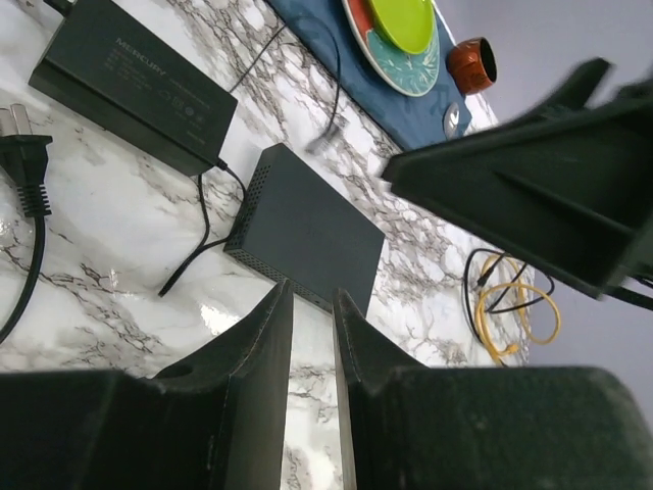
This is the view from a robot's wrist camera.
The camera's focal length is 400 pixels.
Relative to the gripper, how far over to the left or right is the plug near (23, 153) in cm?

Close to 14.8 cm to the left.

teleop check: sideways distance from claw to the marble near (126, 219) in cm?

From here, 12.4 cm to the left.

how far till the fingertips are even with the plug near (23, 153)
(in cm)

8.4 cm from the fingertips.

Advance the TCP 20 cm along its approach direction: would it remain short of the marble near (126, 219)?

no

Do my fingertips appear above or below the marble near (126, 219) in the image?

In the image, the fingertips are below the marble near (126, 219).

